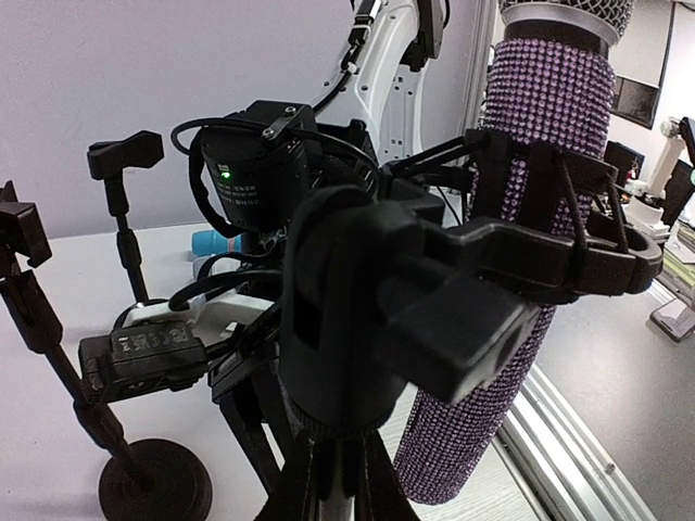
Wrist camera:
Pixel (287,430) — depth? 16.1 cm
Could you tell me how far apart pixel (496,481) and pixel (164,236) really are? 65.0 cm
Give me the depth of pixel (496,481). 29.7 cm
Based on this photo, what's the distance between pixel (376,292) and pixel (356,165)? 22.5 cm
Find the distance between pixel (376,292) and the camera. 5.4 cm
